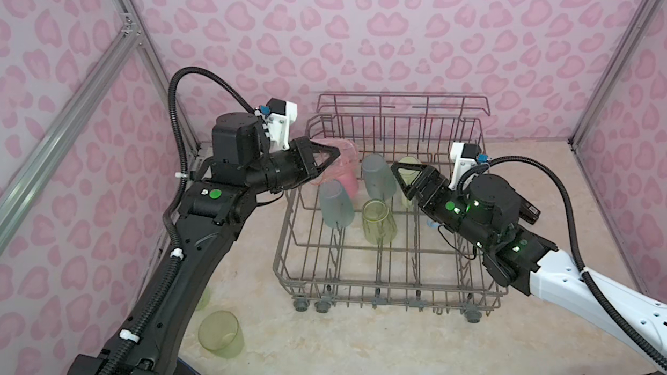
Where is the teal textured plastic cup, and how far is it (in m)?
(380, 182), 1.011 m
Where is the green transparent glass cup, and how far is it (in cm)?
(380, 228), 99.5 cm
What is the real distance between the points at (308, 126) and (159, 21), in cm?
42.8
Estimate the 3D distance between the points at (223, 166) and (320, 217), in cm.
47.5
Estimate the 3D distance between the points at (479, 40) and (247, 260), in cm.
80.0
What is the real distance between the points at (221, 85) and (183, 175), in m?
0.161
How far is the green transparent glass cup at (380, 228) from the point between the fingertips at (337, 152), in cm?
33.7
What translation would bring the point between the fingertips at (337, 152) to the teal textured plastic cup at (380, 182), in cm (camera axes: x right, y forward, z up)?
8.7, 29.3, -5.7
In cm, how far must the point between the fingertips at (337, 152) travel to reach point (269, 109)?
14.0
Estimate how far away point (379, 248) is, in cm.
96.5
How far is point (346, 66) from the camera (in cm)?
106.5
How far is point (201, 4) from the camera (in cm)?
93.3
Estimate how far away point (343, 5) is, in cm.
94.9
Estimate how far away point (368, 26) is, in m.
0.985
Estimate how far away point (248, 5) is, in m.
0.940
